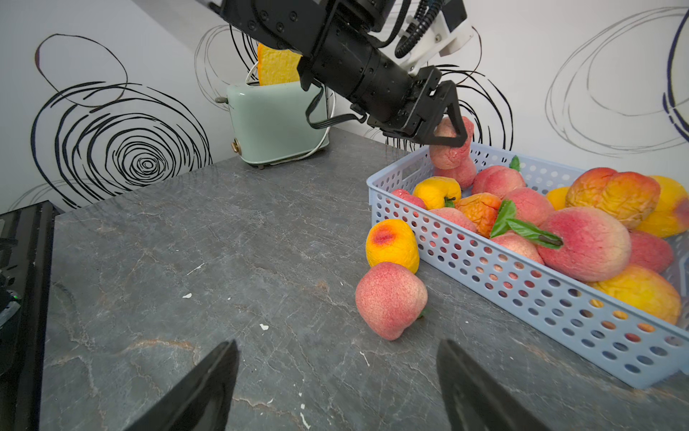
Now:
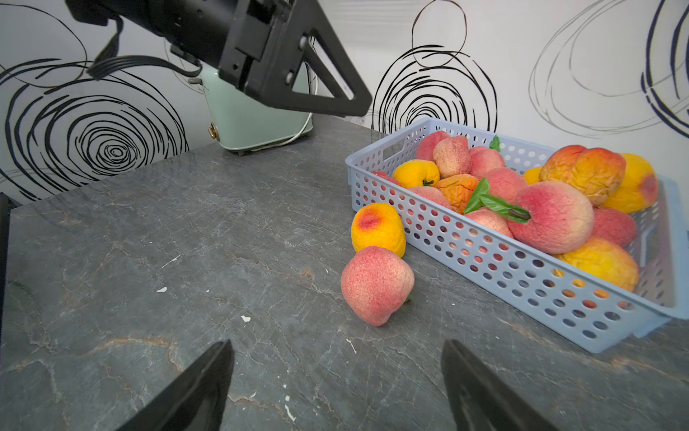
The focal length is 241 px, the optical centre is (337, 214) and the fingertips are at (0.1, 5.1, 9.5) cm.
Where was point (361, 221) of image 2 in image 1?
[376, 236]
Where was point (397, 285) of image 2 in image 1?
[410, 301]
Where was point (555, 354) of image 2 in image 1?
[572, 378]
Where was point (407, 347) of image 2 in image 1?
[420, 363]
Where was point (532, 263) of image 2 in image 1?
[567, 292]
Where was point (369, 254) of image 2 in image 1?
[383, 269]
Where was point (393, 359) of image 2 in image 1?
[405, 374]
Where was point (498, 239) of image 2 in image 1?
[529, 266]
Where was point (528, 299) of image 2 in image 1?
[563, 328]
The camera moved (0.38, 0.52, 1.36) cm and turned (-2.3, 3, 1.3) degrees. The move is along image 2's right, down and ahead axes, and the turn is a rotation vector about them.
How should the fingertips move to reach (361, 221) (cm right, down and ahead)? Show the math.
Same point in image 1: (376, 236)
Lens distortion: small
Without the rotation = (376, 236) rotated by (2.3, -3, -1.3) degrees = (363, 225)
Disparity in y = 225 - 221 = 4 px, too small to triangulate
Depth by eye ≈ 29.1 cm
Right of the camera = (x - centre x) * depth / focal length = (361 - 337) * 29.1 / 241 = 2.9 cm
Down from the camera = (y - centre y) * depth / focal length = (221 - 214) * 29.1 / 241 = 0.8 cm
From the fingertips = (right, down, depth) - fingertips = (2.9, 0.8, 29.1) - (0.1, 5.1, 9.5) = (2.8, -4.3, 19.6) cm
Between the fingers? no
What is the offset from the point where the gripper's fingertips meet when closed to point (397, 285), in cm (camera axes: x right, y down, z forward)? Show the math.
Same point in image 1: (410, 301)
Lens distortion: small
Without the rotation = (410, 301) rotated by (2.3, -3, -1.3) degrees = (397, 288)
Disparity in y = 288 - 285 = 3 px, too small to triangulate
Depth by eye ≈ 21.5 cm
Right of the camera ≈ 5.4 cm
Down from the camera ≈ 5.9 cm
From the fingertips = (right, down, depth) - fingertips = (5.4, 5.9, 21.5) - (0.1, 5.1, 9.5) = (5.3, 0.8, 12.0) cm
Between the fingers? no
